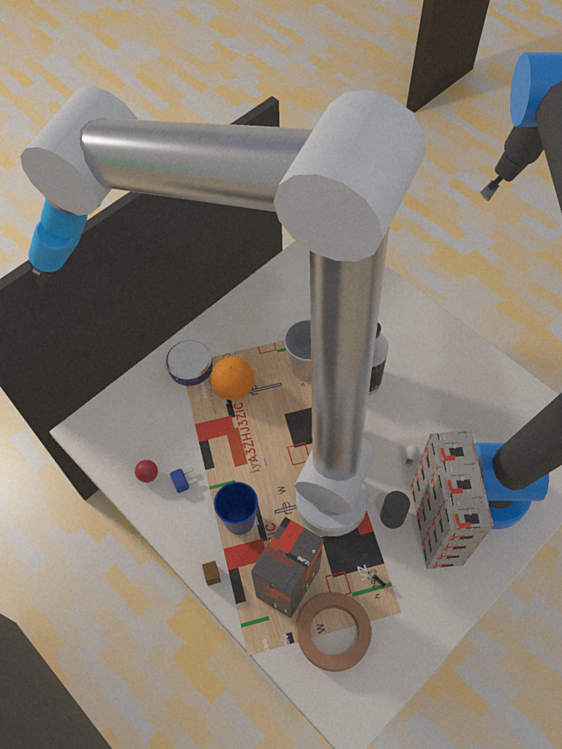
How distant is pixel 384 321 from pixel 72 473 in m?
0.872

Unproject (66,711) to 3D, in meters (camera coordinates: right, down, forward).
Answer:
(-0.443, 0.697, 1.509)

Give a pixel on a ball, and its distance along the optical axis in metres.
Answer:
(146,471), 1.249 metres

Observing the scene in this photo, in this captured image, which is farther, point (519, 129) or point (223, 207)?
point (223, 207)

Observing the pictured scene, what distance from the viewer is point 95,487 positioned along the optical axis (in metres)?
1.928

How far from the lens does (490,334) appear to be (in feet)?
7.121

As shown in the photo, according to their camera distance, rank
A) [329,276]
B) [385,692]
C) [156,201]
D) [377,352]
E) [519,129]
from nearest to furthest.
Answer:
[329,276]
[519,129]
[385,692]
[377,352]
[156,201]

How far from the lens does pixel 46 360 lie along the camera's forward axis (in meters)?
1.433

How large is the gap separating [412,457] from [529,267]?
1.254 meters

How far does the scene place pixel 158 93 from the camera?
2720 mm

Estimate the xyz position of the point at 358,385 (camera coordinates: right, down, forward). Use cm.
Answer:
(8.8, 1.2, 83.5)

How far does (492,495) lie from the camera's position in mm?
1130

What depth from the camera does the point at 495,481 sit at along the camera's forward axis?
3.661 ft

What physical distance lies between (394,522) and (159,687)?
843 millimetres

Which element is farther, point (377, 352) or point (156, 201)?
point (156, 201)

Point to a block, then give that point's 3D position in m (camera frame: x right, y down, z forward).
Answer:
(211, 573), at (-0.110, 0.317, 1.166)

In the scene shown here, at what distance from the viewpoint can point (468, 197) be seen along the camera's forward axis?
2438 mm

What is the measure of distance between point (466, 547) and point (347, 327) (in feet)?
1.747

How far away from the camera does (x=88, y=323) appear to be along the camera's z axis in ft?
4.767
